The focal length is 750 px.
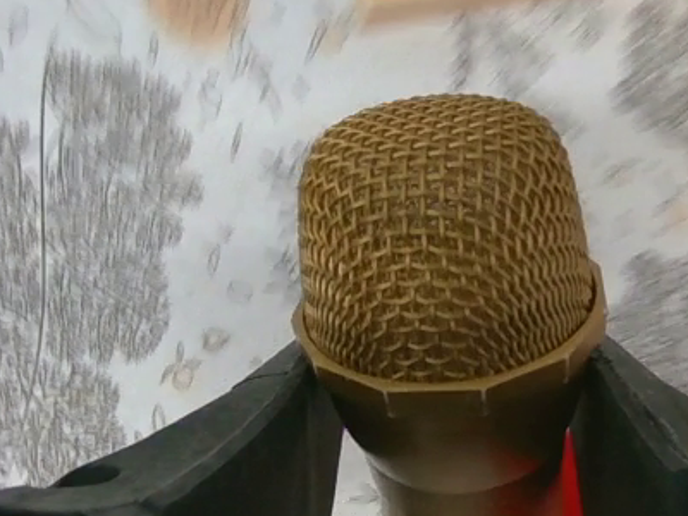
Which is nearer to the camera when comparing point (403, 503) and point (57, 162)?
point (403, 503)

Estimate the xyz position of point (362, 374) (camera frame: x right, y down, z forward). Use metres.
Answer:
(0.003, 0.016, 0.103)

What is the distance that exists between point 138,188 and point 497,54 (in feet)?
0.405

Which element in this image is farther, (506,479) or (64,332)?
(64,332)

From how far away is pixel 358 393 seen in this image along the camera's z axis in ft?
0.337

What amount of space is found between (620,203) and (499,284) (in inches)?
6.86

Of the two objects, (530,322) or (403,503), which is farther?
(403,503)

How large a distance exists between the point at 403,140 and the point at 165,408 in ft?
0.496

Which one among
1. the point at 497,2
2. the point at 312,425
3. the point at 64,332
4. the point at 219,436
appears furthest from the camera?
the point at 497,2

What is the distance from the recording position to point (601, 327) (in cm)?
10.9

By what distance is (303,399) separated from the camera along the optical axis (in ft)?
0.366

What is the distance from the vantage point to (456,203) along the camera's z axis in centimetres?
9.5

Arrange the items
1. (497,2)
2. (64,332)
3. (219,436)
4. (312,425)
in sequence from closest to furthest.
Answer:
(219,436), (312,425), (64,332), (497,2)

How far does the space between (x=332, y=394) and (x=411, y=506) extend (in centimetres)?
2.3

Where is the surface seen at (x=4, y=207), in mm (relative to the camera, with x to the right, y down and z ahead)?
(-94, -14, 226)

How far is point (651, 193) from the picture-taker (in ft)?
0.827

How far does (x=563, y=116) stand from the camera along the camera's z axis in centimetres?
25.0

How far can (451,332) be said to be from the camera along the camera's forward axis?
0.095 metres

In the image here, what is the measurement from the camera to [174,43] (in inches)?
9.26

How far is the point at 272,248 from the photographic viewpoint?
23.4 centimetres

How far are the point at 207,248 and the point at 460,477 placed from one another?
0.140 m

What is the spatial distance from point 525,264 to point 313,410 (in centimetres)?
4.2

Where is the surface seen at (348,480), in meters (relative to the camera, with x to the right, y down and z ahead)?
(0.002, 0.068, 0.232)
